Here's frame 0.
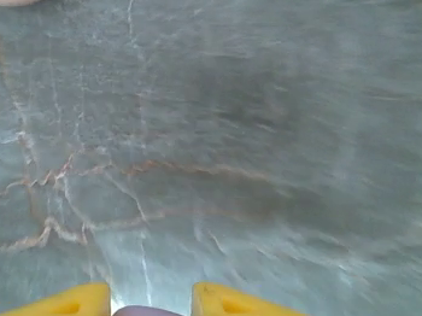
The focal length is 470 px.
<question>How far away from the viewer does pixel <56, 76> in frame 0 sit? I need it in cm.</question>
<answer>13.6</answer>
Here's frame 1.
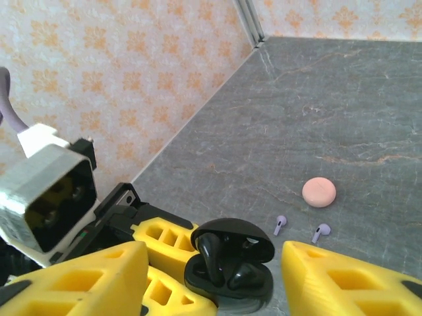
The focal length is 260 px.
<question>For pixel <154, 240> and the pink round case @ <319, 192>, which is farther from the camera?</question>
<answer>pink round case @ <319, 192></answer>
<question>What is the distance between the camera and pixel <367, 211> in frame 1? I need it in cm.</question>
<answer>36.5</answer>
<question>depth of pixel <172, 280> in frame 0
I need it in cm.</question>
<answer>14.2</answer>
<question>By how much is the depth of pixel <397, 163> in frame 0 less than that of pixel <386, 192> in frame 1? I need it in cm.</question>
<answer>23.5</answer>
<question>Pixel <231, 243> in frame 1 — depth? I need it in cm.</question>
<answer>14.1</answer>
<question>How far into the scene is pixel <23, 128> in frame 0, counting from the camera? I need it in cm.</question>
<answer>13.9</answer>
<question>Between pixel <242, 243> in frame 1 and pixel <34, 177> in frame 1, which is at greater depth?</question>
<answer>pixel <242, 243> in frame 1</answer>
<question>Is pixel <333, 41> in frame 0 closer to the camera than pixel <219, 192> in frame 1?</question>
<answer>yes</answer>
